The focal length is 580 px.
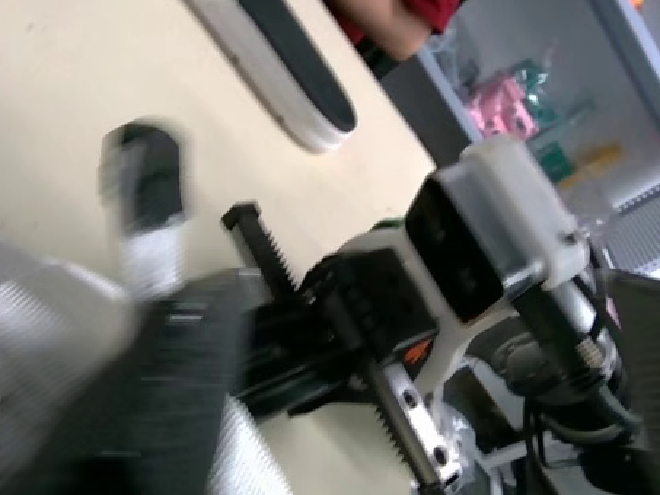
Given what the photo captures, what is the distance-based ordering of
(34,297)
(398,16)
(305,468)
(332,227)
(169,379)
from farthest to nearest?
(398,16)
(332,227)
(305,468)
(34,297)
(169,379)

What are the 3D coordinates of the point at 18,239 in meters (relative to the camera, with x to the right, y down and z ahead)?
(-0.095, -0.002, 0.182)

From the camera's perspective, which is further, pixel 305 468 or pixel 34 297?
pixel 305 468

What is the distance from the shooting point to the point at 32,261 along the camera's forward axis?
0.408 feet

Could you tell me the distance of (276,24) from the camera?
15.17 inches

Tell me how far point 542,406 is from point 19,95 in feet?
0.964

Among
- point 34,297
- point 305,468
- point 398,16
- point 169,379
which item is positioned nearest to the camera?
point 169,379

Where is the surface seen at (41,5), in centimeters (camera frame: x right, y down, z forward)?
(-12.1, -10.2, 24.9)

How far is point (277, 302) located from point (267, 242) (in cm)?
3.1

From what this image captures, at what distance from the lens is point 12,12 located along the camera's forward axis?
0.760 ft

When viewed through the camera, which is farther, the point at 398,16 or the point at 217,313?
the point at 398,16

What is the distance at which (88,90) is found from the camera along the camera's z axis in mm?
245

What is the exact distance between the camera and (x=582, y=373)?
191mm

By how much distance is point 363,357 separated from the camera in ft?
0.612

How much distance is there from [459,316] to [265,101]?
24.4 cm

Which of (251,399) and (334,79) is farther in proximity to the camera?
(334,79)

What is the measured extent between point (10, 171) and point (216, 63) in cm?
18.7

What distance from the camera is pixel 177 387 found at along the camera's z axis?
0.074m

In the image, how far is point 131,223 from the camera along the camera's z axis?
0.399 ft

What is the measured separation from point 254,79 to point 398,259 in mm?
218

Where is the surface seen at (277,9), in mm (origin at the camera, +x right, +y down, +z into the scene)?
(-36, -166, 400)

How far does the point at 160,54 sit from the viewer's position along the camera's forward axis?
31.0 cm

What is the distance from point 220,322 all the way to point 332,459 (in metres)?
0.191
